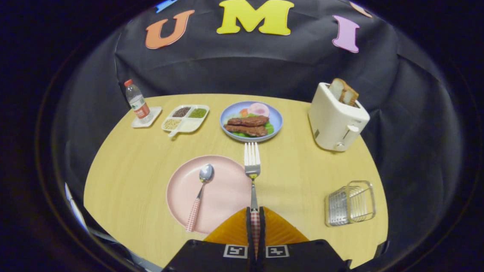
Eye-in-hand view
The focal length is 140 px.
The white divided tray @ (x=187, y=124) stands 18 mm high.
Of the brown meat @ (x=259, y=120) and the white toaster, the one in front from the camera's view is the white toaster.
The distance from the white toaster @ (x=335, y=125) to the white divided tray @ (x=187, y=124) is 459 mm.
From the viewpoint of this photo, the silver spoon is 304 mm away.
